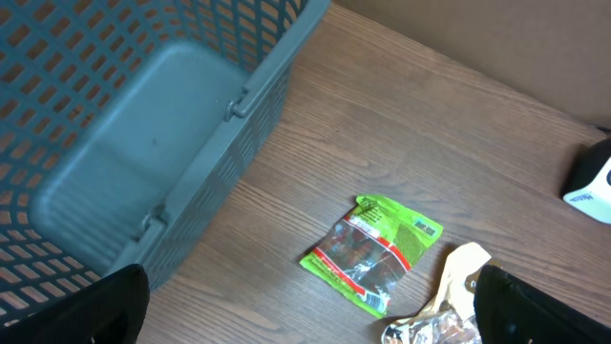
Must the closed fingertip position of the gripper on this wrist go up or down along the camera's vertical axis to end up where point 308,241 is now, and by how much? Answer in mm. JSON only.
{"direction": "down", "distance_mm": 71}

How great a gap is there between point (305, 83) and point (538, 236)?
0.462 m

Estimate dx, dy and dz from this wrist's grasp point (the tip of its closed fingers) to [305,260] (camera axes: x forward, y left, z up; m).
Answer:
(0.362, 0.003, -0.094)

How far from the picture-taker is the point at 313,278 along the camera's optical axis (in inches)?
18.40

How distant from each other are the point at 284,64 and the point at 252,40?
0.239 m

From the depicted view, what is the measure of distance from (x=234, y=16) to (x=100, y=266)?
1.286 ft

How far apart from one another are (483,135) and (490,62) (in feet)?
0.432

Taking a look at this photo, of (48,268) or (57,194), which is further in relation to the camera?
(57,194)

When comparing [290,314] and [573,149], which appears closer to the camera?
[290,314]

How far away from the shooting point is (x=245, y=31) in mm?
405

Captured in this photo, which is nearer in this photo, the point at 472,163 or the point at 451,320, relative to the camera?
the point at 451,320

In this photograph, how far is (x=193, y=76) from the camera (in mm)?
516

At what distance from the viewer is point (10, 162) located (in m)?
0.379

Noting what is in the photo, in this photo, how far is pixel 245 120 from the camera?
22.6 centimetres

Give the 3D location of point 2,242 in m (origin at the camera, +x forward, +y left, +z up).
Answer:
(0.360, 0.357, -0.081)

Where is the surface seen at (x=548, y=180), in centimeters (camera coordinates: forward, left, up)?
(52.2, -41.0, -1.2)

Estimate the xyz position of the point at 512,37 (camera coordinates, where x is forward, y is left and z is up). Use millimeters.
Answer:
(486, -324, 215)

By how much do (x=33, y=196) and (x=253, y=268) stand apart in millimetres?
330

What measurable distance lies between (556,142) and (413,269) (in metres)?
0.345

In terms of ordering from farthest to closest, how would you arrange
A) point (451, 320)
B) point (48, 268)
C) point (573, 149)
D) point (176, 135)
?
point (573, 149) → point (176, 135) → point (451, 320) → point (48, 268)

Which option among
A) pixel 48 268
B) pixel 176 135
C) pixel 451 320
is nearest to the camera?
pixel 48 268

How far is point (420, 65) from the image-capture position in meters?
0.560

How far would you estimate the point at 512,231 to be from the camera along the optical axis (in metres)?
0.499

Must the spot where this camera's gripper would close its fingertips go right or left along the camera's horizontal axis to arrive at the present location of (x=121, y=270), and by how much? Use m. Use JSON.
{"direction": "left", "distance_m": 0.051}

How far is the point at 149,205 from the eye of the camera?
18.35 inches

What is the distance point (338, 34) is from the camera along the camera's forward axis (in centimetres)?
56.6

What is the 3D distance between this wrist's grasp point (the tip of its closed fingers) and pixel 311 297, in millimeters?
396
